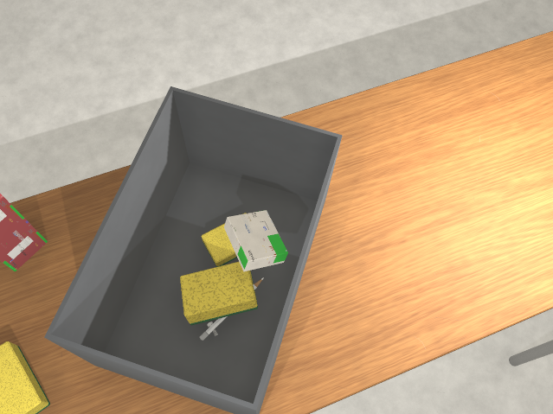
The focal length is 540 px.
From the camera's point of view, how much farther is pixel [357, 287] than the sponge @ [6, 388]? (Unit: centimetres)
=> 11.9 centimeters
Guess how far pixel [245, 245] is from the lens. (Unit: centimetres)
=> 81.5 centimeters
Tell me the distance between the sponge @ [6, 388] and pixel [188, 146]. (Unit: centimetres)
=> 45.5 centimeters
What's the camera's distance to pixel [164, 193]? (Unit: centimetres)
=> 89.7 centimeters
